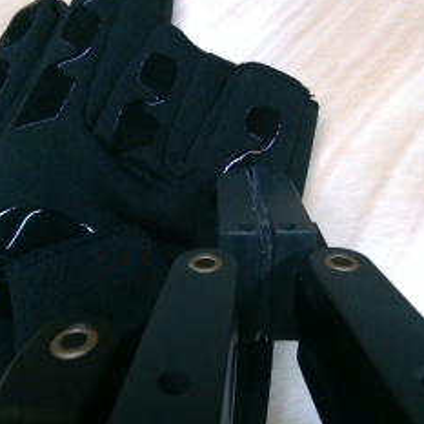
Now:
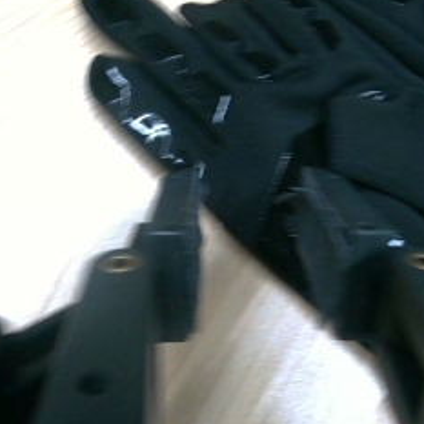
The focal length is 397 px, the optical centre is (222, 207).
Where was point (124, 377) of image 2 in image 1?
on the gripper
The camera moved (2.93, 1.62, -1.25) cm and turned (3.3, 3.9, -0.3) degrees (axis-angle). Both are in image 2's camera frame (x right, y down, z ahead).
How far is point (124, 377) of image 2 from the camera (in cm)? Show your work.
Same point in image 1: it moves with the camera, so can't triangulate
Estimated depth ~ 5.0 cm
